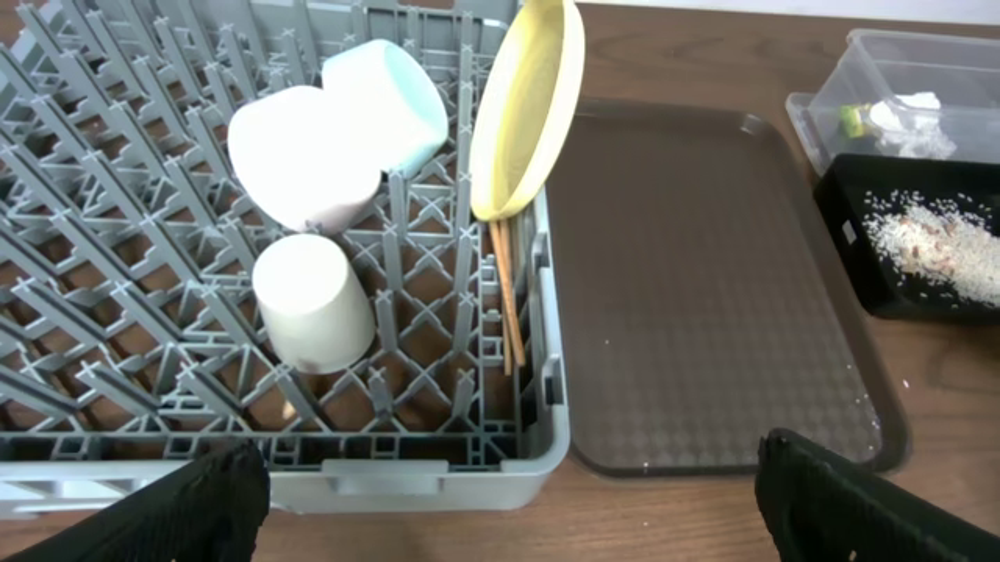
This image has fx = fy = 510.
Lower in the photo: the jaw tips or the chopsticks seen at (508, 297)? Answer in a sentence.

The jaw tips are lower in the photo.

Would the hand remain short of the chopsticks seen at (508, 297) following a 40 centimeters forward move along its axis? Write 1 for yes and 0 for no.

0

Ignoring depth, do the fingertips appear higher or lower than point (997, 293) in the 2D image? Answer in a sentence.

In the 2D image, the fingertips appear lower than point (997, 293).

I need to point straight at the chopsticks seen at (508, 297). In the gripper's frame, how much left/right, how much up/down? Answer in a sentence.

It's 0.3 centimeters to the right and 12.0 centimeters down in the gripper's frame.

